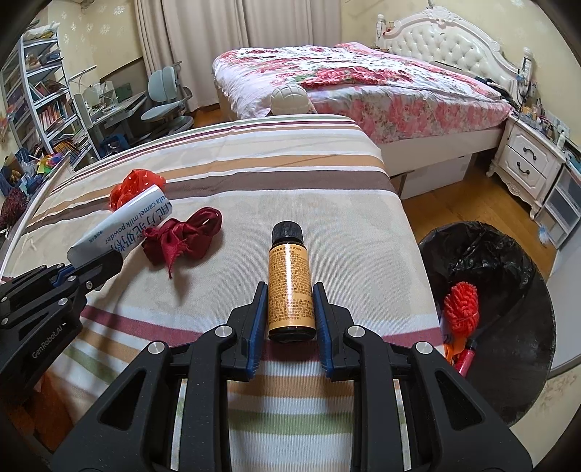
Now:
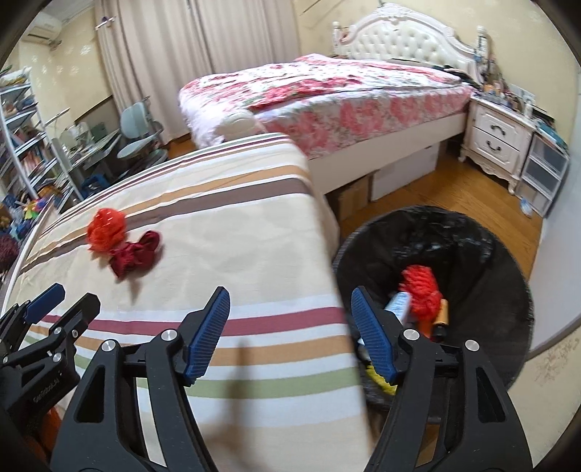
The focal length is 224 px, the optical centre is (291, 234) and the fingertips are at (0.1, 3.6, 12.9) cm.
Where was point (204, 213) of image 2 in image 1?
[277, 194]
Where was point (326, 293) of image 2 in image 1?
[432, 313]
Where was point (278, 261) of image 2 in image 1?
[384, 271]
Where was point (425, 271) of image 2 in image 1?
[472, 291]
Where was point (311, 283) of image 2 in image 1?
[420, 301]
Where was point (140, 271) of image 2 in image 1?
[189, 260]
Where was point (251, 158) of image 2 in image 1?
[323, 138]
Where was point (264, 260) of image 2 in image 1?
[367, 268]
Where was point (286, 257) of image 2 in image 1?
[392, 267]
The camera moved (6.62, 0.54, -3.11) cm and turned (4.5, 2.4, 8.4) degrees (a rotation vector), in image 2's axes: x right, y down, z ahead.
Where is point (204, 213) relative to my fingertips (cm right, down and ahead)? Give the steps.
Same point in image 1: (277, 194)
Lens distortion: too large to triangulate
Depth ≈ 21.8 cm
Right of the camera ≈ -8.9 cm
Down from the camera ≈ -2.2 cm
Offset = (right, down, depth) - fingertips = (-8.9, -2.2, 21.8) - (0.1, 3.6, 12.9) = (-9.0, -5.8, 8.9) cm
Between the fingers? no
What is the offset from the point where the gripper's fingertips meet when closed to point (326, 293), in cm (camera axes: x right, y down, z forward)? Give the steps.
Same point in image 1: (432, 313)
Lens distortion: too large to triangulate
Depth ≈ 14.4 cm
Right of the camera = (x - centre x) * depth / focal length = (326 - 291) * 14.4 / 224 = 2.2 cm
Down from the camera = (y - centre y) * depth / focal length = (293 - 234) * 14.4 / 224 = 3.8 cm
Offset = (right, down, depth) - fingertips = (2.2, 3.8, 14.4) - (0.1, 3.6, 12.9) = (2.1, 0.2, 1.5) cm
Between the fingers? maybe
